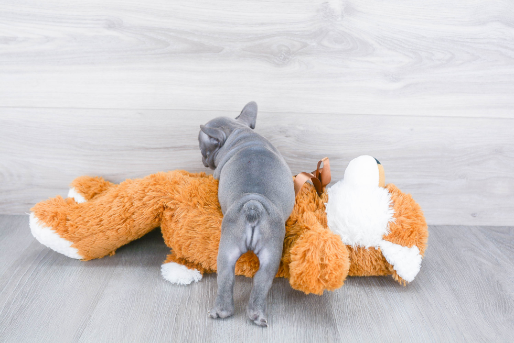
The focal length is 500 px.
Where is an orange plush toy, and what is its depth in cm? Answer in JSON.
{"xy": [196, 222], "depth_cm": 67.8}
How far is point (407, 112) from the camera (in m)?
0.788
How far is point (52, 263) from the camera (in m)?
0.718
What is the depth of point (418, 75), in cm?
77.2
